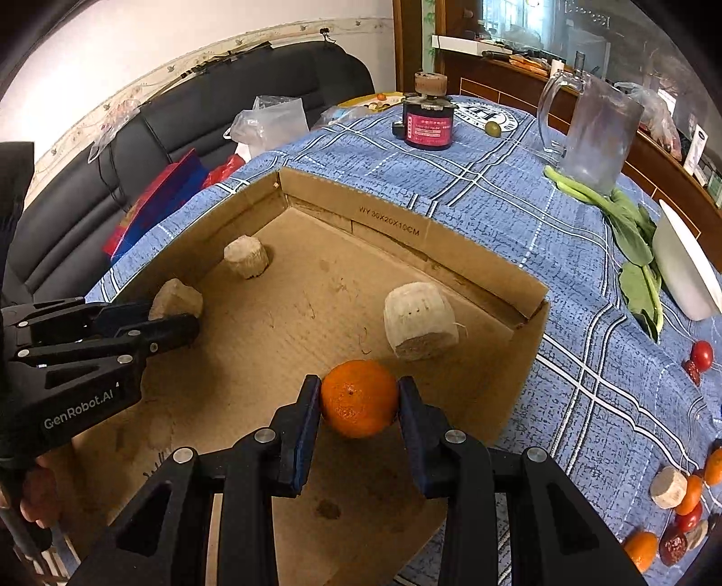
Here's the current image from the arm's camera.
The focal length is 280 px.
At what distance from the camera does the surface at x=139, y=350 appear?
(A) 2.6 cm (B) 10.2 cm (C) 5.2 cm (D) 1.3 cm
(B)
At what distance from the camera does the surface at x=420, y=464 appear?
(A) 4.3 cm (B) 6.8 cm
(B)
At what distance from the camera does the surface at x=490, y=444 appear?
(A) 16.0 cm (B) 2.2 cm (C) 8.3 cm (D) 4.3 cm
(C)
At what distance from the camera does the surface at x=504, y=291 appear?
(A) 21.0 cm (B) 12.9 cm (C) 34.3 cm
(B)
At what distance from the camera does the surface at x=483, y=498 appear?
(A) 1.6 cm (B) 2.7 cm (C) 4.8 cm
(C)
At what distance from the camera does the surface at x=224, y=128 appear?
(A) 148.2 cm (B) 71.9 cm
(B)
